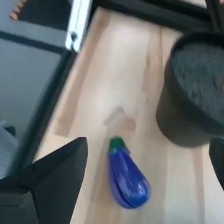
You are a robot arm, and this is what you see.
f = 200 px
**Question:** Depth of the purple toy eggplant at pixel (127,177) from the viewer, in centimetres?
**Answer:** Roughly 19.1 cm.

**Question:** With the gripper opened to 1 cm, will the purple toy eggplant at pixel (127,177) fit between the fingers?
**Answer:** No.

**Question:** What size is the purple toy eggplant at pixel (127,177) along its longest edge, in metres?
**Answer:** Roughly 0.060 m.

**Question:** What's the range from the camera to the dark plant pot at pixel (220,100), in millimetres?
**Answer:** Roughly 186 mm.

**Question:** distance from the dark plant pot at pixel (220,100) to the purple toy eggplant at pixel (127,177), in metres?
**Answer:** Roughly 0.112 m.

